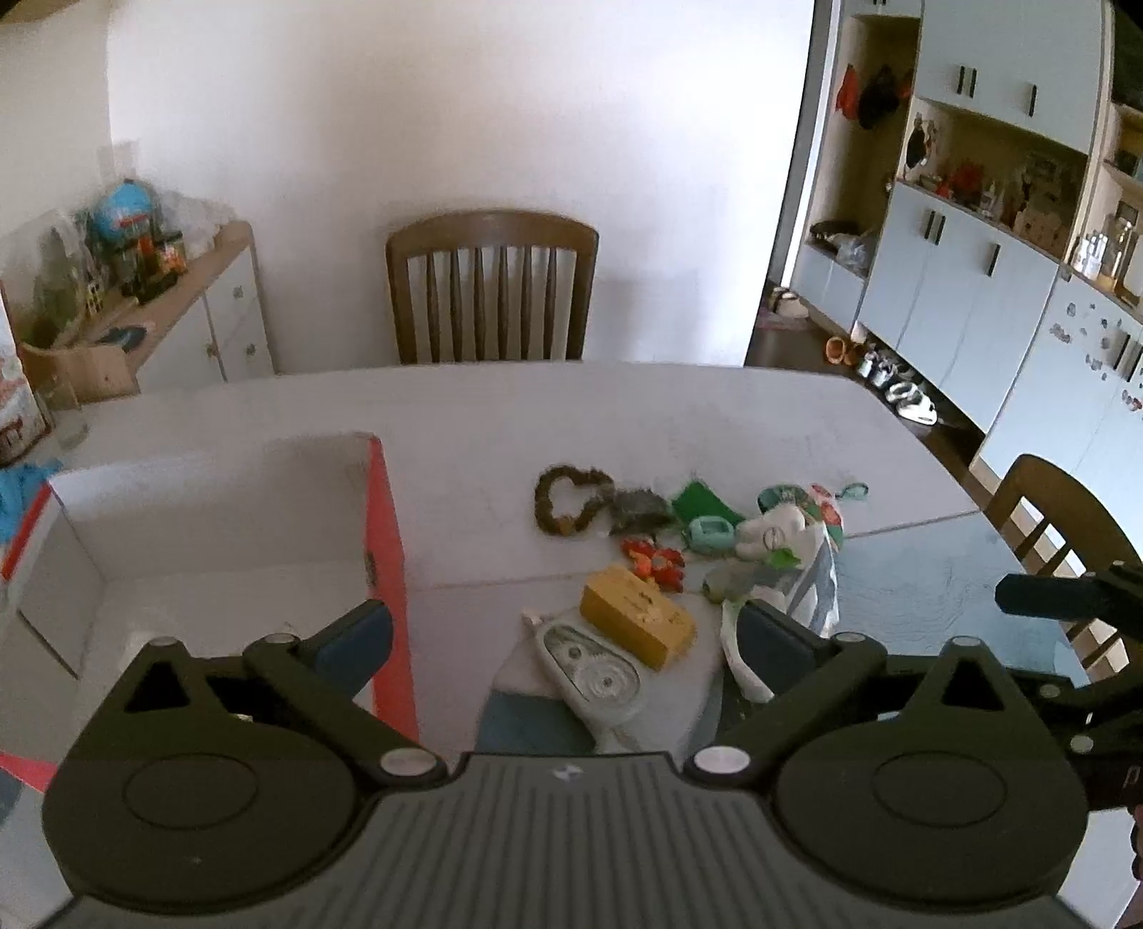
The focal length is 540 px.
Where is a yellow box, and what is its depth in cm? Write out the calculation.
Location: (621, 604)
Edge pixels: (617, 644), (655, 589)
Apparent span = √((655 - 617)² + (644 - 589)²) = 67 px
Real span ≈ 4.3 cm
Distance from the camera = focal length × real span / apparent span = 540 × 4.3 / 67 = 34.7 cm
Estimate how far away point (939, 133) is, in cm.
168.1
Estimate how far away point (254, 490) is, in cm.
31.2
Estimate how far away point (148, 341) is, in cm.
57.3
